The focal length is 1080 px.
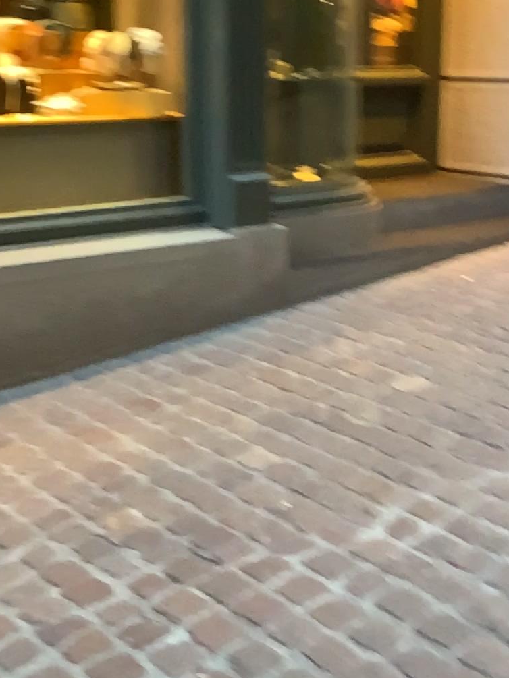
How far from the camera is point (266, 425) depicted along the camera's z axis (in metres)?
3.09

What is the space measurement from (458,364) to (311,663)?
1.58 meters

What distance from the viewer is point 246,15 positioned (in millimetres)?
3747

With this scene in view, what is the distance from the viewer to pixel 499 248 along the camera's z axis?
4643 mm

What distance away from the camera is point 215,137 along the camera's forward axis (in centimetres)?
382

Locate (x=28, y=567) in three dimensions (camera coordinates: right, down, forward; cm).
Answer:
(-49, 49, 242)

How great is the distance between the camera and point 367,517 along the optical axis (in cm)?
256

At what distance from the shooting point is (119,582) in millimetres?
2343

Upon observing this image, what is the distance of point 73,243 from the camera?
3.60m

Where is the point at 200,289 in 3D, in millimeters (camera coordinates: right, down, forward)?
(-192, -178, 3853)

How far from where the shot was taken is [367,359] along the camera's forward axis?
3.52 meters

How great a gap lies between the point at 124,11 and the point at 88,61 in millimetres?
270

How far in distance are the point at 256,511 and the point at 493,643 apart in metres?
0.72

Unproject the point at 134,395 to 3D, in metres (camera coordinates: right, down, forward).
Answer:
(-0.37, 0.17, 3.36)

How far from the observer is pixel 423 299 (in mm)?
4074
